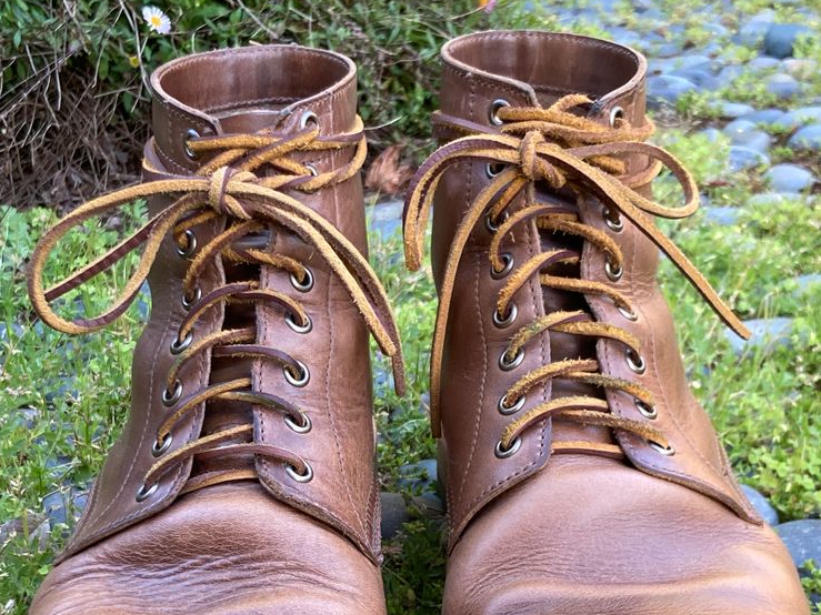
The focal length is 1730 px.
- Give me the depth of the brown leather boot at (228, 501). Roughly is fine. Reply in plain English.
- I'd estimate 562 mm.
- Looking at this photo, what's the depth of the boot tongue at (241, 305)? Roughly is fine. Reply in plain English.
- 598 mm or so.
- Camera-to-surface at (498, 210) range? Roughly is fine. Reply in plain English.
- The camera is 613 mm from the surface at (498, 210).
- Work out how far the surface at (537, 537) is from the camera's viewpoint. Roughly is fine. Reply in plain English.
- Approximately 563 mm.
